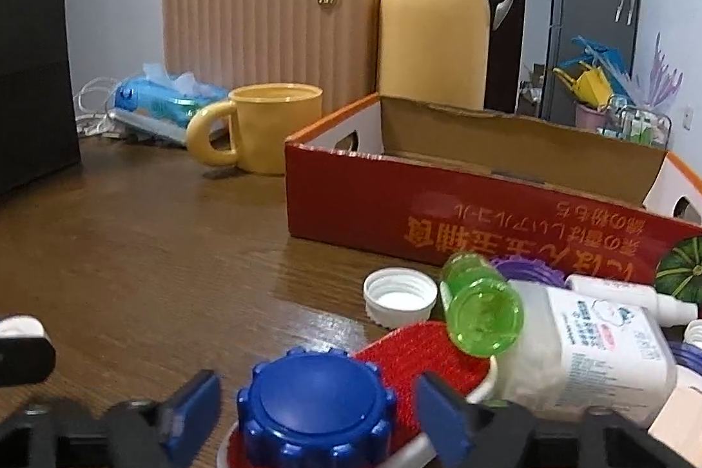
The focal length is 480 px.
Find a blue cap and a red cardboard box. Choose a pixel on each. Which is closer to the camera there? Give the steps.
Blue cap: pixel (316, 414), depth ≈ 14.3 cm
Red cardboard box: pixel (398, 178), depth ≈ 29.0 cm
Depths: 14.3 < 29.0
Answer: blue cap
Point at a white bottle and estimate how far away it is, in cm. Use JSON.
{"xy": [666, 309], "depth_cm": 23.5}
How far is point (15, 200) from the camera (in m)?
0.420
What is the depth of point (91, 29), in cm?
316.3
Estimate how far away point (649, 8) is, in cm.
188.2
